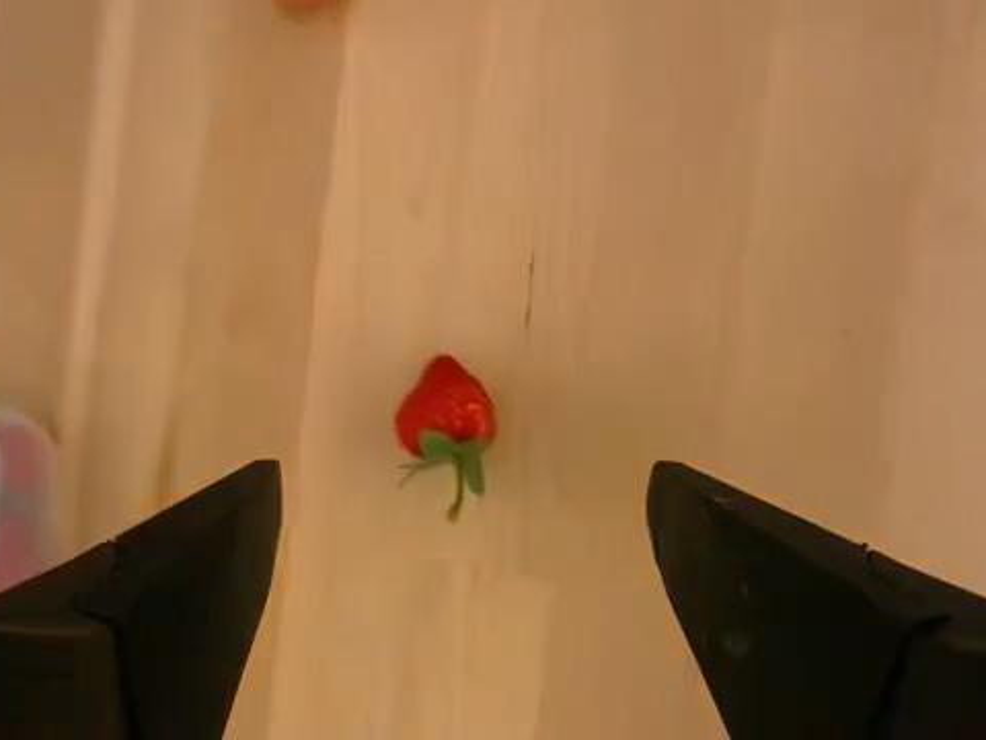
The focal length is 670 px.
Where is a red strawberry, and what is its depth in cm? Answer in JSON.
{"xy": [444, 412], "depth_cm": 21.4}
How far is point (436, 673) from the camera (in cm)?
22.4
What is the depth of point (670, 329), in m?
0.216
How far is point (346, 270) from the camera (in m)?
0.235
